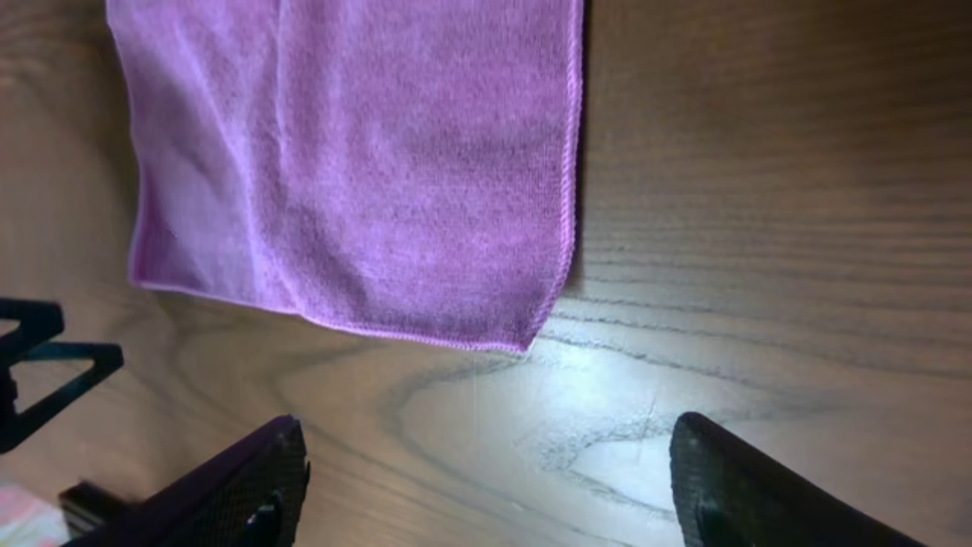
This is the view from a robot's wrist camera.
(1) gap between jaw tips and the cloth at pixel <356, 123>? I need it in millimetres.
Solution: About 176 millimetres straight-line.
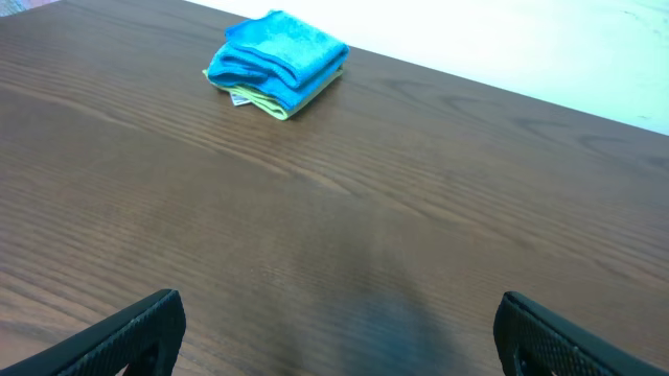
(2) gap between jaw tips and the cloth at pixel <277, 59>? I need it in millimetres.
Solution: About 309 millimetres straight-line.
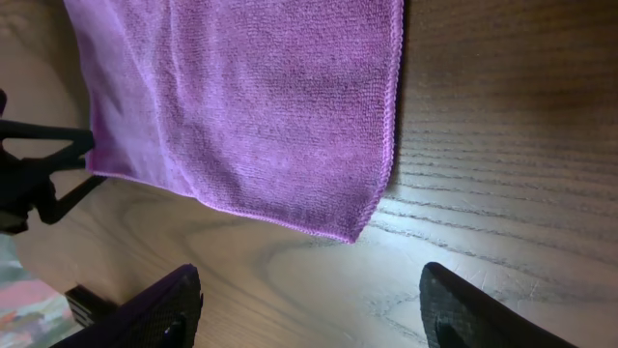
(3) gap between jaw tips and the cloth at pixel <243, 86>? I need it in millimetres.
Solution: About 135 millimetres straight-line.
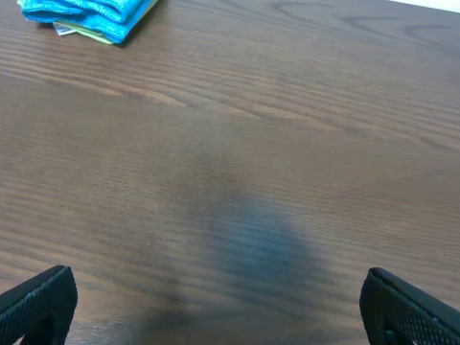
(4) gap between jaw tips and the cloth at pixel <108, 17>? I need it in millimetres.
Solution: About 322 millimetres straight-line.
